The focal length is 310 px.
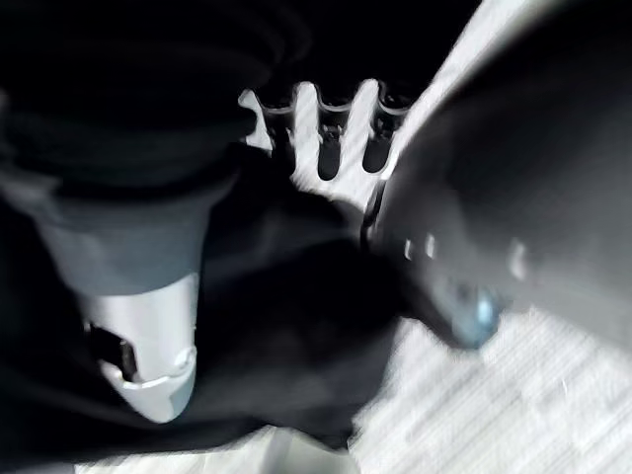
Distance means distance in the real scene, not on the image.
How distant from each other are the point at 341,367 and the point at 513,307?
2.41 inches

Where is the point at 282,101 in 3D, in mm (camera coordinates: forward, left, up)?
(117, 7, 57)

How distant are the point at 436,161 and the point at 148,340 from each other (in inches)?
3.31

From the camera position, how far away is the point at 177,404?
92 mm

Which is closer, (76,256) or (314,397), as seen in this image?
(76,256)

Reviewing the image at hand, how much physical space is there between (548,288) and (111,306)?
0.293 feet

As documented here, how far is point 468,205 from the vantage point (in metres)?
0.076

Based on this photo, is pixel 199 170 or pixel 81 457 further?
pixel 81 457

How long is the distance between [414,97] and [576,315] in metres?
0.075

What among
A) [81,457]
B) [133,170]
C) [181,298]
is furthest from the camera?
[81,457]

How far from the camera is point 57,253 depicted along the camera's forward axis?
53 millimetres

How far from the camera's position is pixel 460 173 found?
0.251 ft

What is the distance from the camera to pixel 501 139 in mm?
66

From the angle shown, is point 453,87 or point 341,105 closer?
point 453,87

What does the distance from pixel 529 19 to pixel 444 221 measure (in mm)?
45

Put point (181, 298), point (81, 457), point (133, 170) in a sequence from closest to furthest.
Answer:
point (133, 170) → point (181, 298) → point (81, 457)

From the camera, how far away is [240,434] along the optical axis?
4.90 inches

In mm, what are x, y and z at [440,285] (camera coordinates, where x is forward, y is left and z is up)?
(98, -44, -11)

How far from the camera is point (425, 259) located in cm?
9.8

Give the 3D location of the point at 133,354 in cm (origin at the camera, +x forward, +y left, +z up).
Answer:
(7.1, 3.8, -2.3)

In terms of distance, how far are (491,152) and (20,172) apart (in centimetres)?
8.5

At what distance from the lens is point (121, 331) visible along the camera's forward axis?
0.067m

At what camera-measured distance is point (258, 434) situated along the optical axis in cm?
13.4
